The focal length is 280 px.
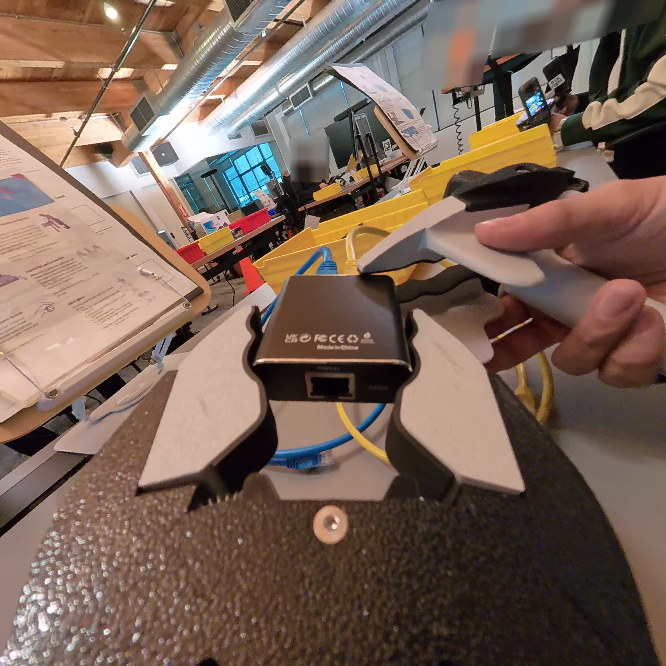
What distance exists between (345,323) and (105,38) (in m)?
5.763

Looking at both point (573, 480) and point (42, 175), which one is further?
point (42, 175)

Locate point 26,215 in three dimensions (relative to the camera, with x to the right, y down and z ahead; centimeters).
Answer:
(-42.1, -16.2, 38.4)

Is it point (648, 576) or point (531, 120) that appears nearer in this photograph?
point (648, 576)

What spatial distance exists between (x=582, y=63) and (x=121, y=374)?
16.510ft

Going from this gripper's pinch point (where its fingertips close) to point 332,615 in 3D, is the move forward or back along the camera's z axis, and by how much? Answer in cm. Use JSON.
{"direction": "back", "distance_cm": 10.3}

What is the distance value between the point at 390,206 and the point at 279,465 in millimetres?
509

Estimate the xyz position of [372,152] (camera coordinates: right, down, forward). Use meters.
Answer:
(0.331, -1.516, 2.351)

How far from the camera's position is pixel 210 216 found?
237.4 cm

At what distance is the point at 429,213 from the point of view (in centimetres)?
12.8

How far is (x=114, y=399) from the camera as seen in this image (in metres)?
0.501

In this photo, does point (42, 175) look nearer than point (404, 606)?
No

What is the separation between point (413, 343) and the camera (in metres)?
0.101

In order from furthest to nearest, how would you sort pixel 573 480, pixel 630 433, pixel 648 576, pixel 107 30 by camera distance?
pixel 107 30 > pixel 630 433 > pixel 648 576 > pixel 573 480

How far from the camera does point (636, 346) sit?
0.116m

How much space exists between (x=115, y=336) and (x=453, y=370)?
0.432 m

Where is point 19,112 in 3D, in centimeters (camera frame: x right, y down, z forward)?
(-419.6, -295.3, 373.7)

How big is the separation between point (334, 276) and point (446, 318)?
0.227 ft

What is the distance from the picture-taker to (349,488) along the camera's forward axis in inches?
7.85

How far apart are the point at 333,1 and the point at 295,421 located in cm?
642.0

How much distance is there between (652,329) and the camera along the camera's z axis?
0.113 m

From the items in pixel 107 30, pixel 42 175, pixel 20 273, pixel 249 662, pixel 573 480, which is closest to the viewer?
pixel 249 662

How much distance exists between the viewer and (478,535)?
48 millimetres

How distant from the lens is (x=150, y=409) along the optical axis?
0.245 feet

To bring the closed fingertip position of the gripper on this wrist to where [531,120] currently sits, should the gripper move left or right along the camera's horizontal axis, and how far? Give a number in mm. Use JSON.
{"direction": "right", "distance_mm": 576}

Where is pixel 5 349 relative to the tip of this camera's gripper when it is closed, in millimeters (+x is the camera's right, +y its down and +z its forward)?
(-364, 29, 167)

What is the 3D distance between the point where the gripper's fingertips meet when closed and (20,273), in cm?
44.8
